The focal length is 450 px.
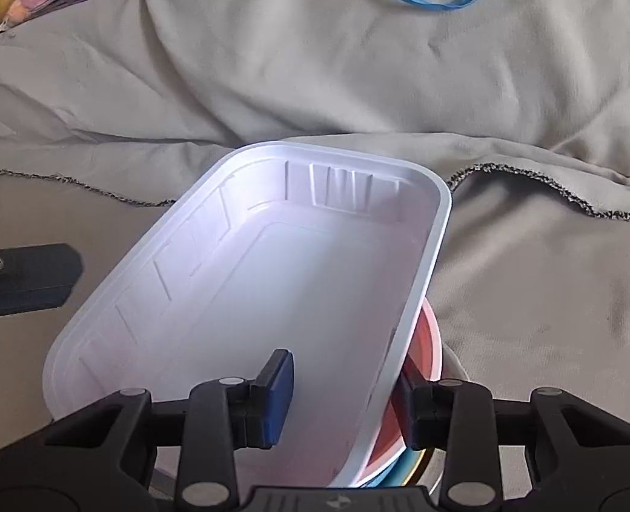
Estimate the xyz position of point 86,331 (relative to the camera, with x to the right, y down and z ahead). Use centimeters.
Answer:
(-7.8, 2.5, 13.8)

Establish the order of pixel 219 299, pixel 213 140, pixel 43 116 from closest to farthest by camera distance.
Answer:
pixel 219 299, pixel 213 140, pixel 43 116

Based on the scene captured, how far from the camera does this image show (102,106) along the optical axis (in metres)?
0.689

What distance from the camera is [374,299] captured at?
0.172m

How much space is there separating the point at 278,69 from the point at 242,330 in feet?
1.418

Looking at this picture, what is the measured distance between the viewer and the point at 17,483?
0.167 ft

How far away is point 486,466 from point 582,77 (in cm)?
47.5

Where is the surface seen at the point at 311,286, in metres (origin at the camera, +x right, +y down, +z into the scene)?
(-0.002, 0.012, 0.180)

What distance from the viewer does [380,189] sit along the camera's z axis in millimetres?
193

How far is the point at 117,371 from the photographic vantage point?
14.8 cm

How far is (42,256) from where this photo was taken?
157mm

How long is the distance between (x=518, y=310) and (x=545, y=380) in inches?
2.63

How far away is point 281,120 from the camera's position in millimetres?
556

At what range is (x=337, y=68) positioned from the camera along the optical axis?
20.03 inches

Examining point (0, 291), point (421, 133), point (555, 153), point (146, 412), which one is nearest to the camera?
point (146, 412)

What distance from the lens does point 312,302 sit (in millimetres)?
176

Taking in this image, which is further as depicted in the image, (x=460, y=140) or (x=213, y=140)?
(x=213, y=140)

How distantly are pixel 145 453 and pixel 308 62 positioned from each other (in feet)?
1.686

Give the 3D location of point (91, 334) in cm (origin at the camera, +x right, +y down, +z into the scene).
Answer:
(-7.6, 2.7, 13.9)

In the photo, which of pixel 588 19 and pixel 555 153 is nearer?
pixel 588 19

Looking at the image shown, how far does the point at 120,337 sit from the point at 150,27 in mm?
580

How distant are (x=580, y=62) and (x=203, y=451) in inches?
19.51

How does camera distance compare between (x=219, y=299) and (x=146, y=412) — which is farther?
(x=219, y=299)
